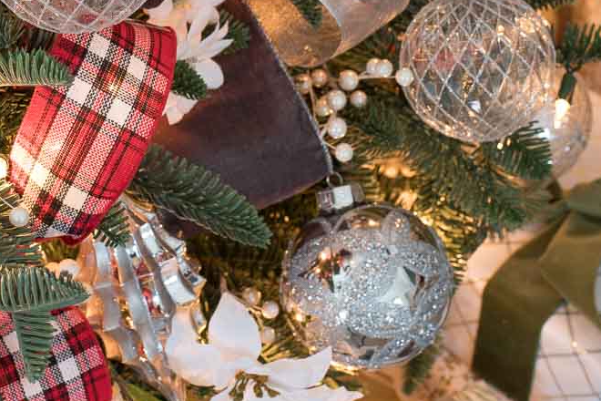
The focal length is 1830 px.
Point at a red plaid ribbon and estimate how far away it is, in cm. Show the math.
Pixel: (91, 125)
Endpoints: (39, 233), (145, 25)
Size in the image = √((145 - 39)² + (233 - 25)²) = 233 px
Physical size ≈ 13.3 cm
Depth = focal length × physical size / size in the image = 1830 × 13.3 / 233 = 104.5 cm
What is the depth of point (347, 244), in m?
1.190
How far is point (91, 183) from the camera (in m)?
1.034
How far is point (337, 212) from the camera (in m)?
1.224
